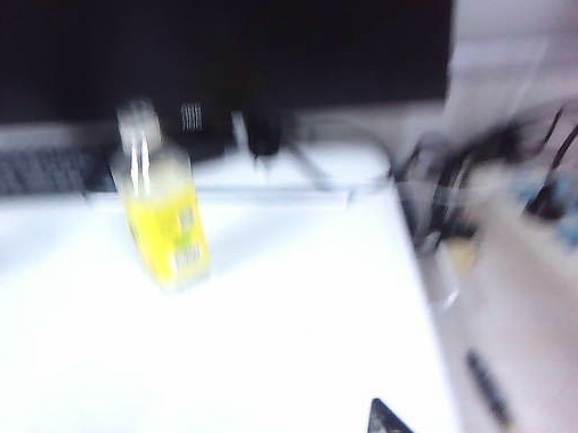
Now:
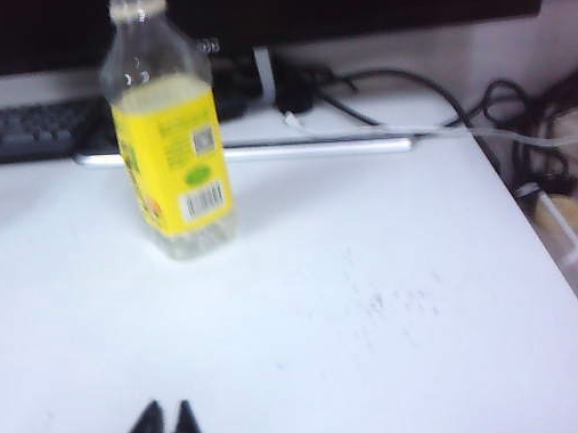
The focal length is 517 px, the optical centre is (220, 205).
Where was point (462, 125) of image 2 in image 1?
[392, 181]
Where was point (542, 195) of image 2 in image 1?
[441, 244]
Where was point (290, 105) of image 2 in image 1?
[260, 149]
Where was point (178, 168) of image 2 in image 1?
[168, 235]
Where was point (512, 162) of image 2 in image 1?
[431, 207]
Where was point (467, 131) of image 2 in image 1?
[395, 188]
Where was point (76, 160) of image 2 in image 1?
[86, 195]
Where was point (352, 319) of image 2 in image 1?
[284, 349]
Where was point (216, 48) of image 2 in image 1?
[198, 112]
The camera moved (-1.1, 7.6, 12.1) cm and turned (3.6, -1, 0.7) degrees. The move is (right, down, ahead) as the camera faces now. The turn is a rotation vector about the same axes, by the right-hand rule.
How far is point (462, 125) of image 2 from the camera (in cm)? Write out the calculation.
Match in image 1: (392, 181)
Lens distortion: small
Without the rotation = (392, 181) rotated by (-3.6, 1, -0.7) degrees = (402, 211)
Parallax in y = 211 - 125 = 86 px
Pixels from centre = 211 - 205 = 6 px
Depth = (focal length * move down - pixels from centre * move ahead) / parallax = (517 * 7.6 - 6 * 12.1) / 86 = (3929.2 - 72.6) / 86 = 3856.6 / 86 = 44.8 cm
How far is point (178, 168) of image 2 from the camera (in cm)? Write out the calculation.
Match in image 1: (168, 235)
Lens distortion: small
Without the rotation = (168, 235) rotated by (-3.6, 1, -0.7) degrees = (177, 268)
Parallax in y = 268 - 168 = 100 px
Pixels from centre = 268 - 205 = 63 px
Depth = (focal length * move down - pixels from centre * move ahead) / parallax = (517 * 7.6 - 63 * 12.1) / 100 = (3929.2 - 762.3) / 100 = 3166.9 / 100 = 31.7 cm
